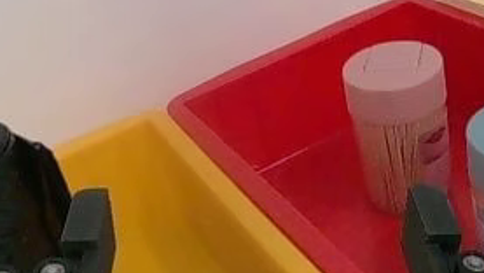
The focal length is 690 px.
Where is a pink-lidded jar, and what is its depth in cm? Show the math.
Position in the image: (397, 77)
Endpoints: (355, 132), (447, 120)
Apparent size = sqrt((447 - 355)**2 + (132 - 120)**2) = 93 px
Real size ~ 4.6 cm
Distance = focal length * real size / apparent size = 690 * 4.6 / 93 = 34.1 cm
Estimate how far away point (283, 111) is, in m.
0.421
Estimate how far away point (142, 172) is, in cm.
39.4
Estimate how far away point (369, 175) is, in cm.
36.9
